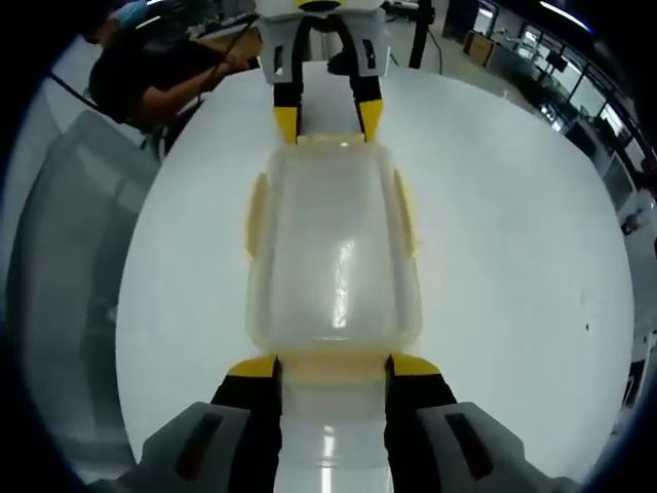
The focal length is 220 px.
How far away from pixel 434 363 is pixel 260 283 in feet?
0.443

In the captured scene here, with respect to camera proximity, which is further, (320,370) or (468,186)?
(468,186)

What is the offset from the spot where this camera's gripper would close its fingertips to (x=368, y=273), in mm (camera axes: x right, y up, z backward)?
(10, 43, -2)

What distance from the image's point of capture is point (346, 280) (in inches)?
5.07

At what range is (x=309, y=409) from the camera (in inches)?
4.82

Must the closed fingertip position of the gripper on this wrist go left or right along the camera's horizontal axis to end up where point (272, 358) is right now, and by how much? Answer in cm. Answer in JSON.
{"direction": "left", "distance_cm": 4.0}

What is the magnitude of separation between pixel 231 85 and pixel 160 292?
0.368 m

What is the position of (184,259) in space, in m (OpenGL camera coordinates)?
(-0.132, -0.005, -0.162)

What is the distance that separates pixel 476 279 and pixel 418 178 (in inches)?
4.21

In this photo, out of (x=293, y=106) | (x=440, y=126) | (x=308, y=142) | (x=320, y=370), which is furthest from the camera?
(x=440, y=126)

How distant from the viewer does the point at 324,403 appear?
0.407 feet

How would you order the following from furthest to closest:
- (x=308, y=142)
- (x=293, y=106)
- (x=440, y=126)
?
(x=440, y=126) → (x=308, y=142) → (x=293, y=106)

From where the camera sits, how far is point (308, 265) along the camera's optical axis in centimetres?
13.3

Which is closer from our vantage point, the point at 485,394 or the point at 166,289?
the point at 485,394

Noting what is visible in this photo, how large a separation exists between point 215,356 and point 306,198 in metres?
0.138

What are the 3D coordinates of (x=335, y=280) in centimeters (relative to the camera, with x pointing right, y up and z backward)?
(0.2, -1.6, -12.9)

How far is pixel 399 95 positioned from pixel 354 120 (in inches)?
4.43

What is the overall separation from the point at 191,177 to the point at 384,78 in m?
0.329

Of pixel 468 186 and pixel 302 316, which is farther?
pixel 468 186

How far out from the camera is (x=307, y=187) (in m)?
0.155

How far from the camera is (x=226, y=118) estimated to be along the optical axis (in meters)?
0.233

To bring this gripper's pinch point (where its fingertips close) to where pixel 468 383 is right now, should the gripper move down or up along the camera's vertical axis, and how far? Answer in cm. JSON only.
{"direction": "down", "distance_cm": 4.7}

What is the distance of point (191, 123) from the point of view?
23.9 centimetres

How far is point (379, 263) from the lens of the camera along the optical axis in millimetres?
132

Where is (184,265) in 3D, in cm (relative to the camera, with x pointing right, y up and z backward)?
(-13.0, -1.1, -16.0)

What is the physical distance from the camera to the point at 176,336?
0.138 metres

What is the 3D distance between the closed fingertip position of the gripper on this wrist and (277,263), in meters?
0.067
